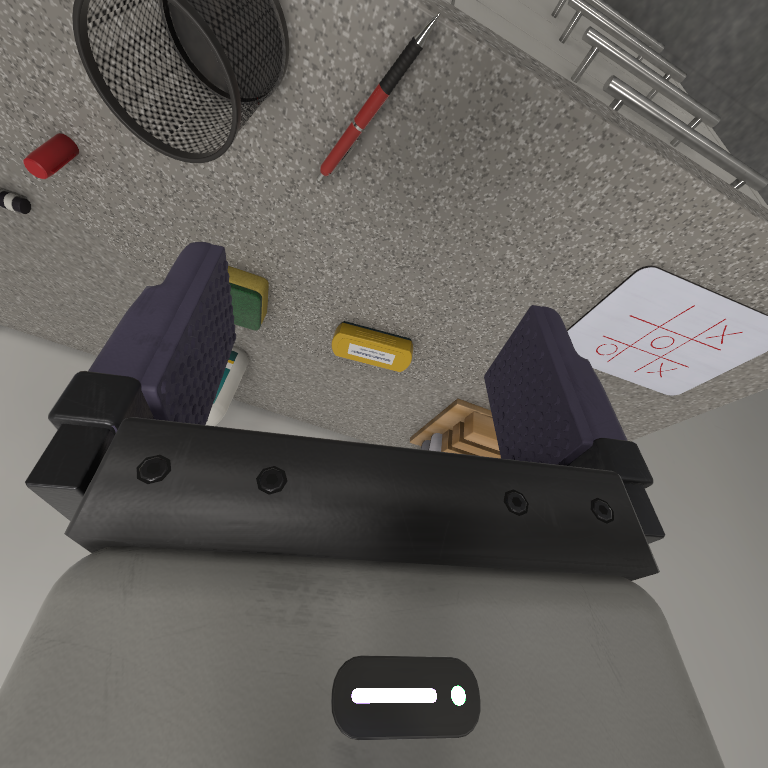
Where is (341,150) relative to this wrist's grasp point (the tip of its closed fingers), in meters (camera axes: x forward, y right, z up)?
(0.169, -0.031, 0.163)

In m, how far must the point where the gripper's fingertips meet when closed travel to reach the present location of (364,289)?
0.312

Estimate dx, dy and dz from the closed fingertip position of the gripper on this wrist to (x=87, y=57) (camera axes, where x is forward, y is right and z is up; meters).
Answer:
(0.068, -0.153, 0.150)

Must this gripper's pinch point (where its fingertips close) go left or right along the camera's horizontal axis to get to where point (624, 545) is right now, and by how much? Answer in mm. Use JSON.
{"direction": "right", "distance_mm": 46}

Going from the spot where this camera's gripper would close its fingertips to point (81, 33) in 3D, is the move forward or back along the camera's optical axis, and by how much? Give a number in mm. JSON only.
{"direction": "forward", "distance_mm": 60}

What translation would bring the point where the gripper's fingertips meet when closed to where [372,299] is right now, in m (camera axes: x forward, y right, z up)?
(0.310, -0.011, 0.077)

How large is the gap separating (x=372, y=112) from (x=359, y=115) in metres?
0.010

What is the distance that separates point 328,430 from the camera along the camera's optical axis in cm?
75.5

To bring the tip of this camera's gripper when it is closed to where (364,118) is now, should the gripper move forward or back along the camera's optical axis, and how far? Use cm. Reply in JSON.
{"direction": "forward", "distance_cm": 14.8}

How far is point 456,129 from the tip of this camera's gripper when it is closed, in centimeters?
23.5

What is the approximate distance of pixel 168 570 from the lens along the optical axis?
51 millimetres

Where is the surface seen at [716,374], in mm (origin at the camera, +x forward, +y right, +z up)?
(448, 394, 11)

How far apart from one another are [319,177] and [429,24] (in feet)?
0.429

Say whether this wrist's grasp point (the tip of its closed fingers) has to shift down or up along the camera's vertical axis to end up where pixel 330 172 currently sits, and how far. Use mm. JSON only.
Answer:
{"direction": "up", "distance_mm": 156}

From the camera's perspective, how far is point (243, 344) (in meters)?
0.555

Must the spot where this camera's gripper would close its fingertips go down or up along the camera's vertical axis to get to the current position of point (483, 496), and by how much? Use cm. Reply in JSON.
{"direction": "down", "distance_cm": 4.2}

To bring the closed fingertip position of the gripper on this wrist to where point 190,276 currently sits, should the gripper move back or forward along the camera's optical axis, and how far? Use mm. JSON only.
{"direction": "back", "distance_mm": 34}

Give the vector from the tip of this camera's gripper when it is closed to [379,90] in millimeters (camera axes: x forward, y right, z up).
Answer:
(133, -1, 183)

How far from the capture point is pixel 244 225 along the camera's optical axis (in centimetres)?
38.3
